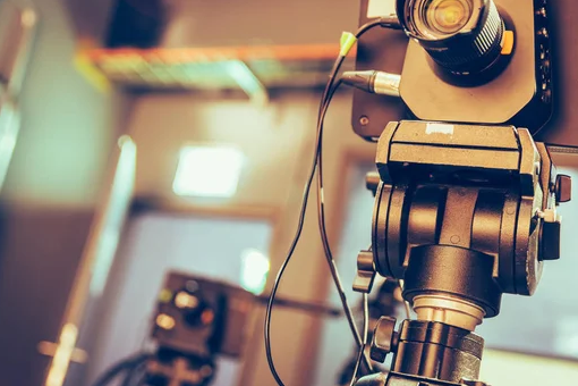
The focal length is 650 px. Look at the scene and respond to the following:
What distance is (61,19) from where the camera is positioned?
11.1 feet

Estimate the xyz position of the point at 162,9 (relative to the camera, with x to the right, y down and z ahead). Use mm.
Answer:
(-743, -1076, 3846)

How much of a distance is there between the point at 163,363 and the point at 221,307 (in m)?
0.24

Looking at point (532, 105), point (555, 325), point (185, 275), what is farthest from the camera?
point (555, 325)

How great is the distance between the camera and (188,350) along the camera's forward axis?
6.42 feet

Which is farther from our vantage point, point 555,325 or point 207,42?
point 207,42

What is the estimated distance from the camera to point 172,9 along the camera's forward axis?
3.85 m

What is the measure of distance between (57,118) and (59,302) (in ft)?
3.05

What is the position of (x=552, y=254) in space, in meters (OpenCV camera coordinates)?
(0.27, 0.06, 0.66)

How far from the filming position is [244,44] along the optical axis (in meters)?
3.49

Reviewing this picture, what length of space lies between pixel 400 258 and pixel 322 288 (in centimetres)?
224

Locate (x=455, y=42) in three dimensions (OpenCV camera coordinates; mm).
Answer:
(159, -144, 623)

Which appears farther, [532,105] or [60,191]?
[60,191]

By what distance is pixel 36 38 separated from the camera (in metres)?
3.21

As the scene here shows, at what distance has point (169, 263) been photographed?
11.1 feet

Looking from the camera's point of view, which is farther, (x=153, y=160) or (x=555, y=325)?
(x=153, y=160)

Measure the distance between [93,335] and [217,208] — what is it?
895 mm

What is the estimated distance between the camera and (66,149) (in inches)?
133

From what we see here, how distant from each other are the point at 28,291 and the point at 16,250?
0.21 metres

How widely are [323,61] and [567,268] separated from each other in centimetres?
141

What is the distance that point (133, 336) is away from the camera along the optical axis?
11.0 ft

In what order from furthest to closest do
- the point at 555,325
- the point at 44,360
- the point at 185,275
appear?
the point at 44,360 → the point at 555,325 → the point at 185,275

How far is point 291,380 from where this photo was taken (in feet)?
9.16
